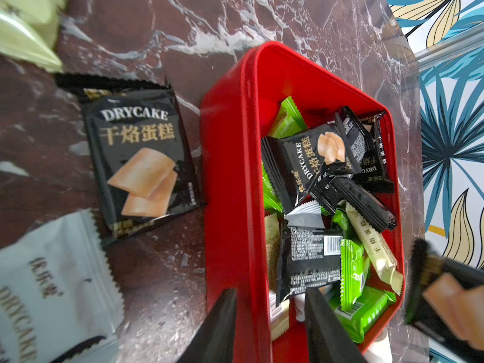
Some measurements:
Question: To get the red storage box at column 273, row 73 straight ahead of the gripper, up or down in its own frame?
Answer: The gripper should go up.

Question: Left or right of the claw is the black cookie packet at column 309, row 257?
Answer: Easy: right.

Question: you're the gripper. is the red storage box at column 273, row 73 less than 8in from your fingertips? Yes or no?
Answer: yes

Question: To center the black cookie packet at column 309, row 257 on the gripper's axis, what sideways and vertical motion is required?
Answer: Go 0.03m to the right and 0.03m down.

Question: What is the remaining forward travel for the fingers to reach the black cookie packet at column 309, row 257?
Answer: 0.05m or so.

